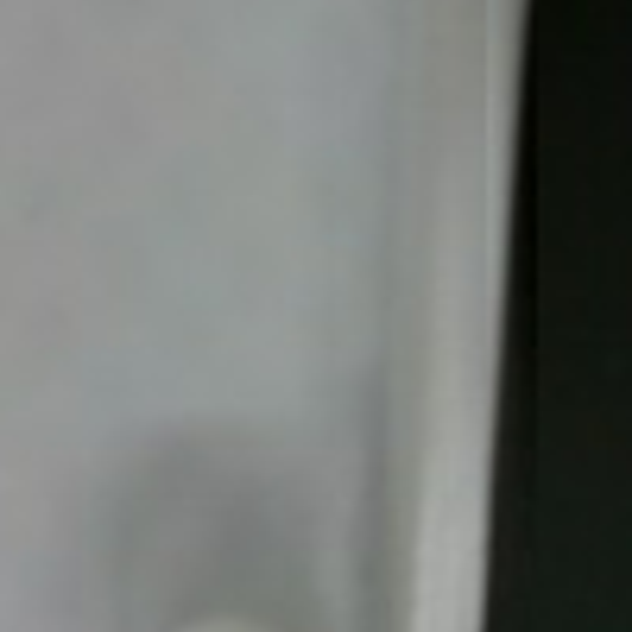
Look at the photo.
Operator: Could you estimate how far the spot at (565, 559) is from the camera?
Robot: Around 5.4 in
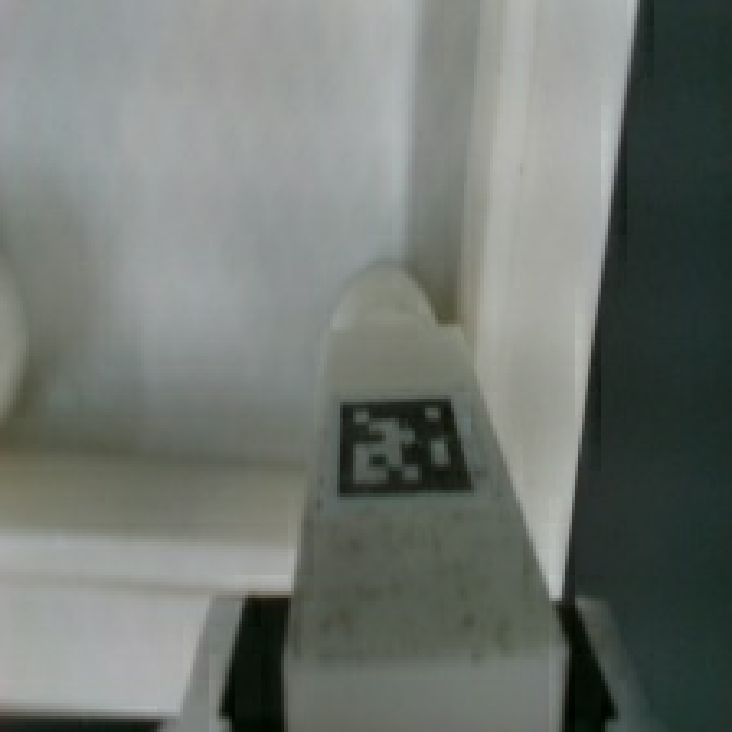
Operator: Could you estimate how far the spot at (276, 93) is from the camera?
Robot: Around 5.2 in
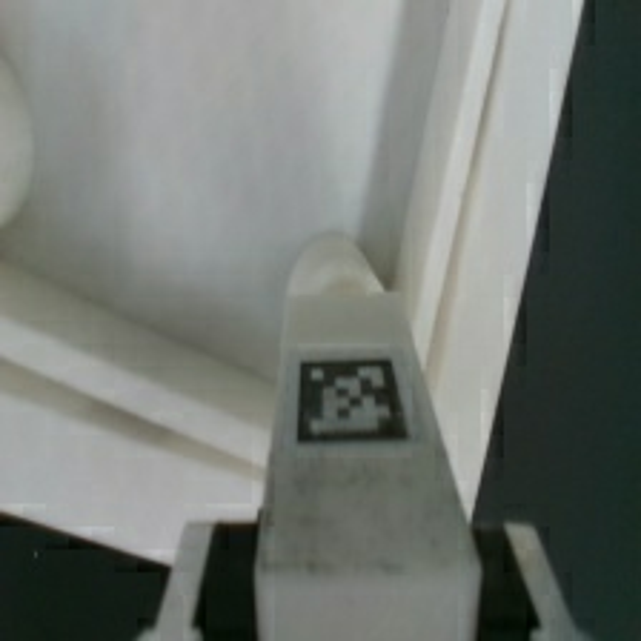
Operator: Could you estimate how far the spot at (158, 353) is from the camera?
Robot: Around 5.6 in
